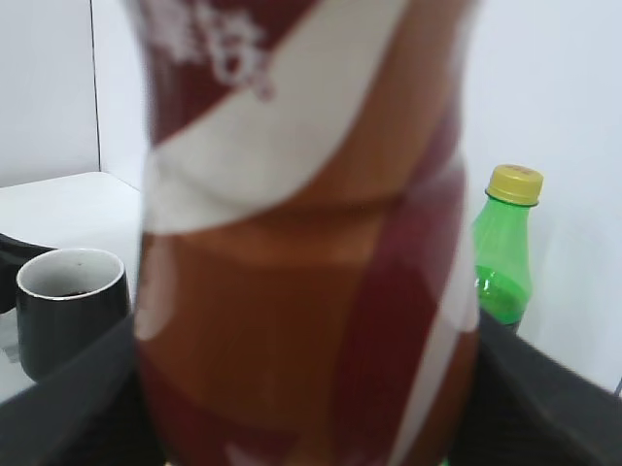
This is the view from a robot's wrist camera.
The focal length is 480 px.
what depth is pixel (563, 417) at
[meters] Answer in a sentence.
The z-distance from the camera to pixel (563, 417) is 0.06 meters.
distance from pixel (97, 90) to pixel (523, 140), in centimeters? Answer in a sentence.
Measured point to point, pixel (97, 90) and pixel (523, 140) are 63 centimeters apart.
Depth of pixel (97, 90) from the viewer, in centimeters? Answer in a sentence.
Along the camera's viewing axis, pixel (97, 90) is 74 centimeters out.
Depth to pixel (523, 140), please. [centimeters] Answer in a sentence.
In this image, the depth of pixel (523, 140) is roughly 38 centimeters.
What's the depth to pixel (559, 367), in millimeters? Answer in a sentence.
Looking through the camera, pixel (559, 367) is about 79 millimeters away.
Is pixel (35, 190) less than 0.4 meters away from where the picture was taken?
no
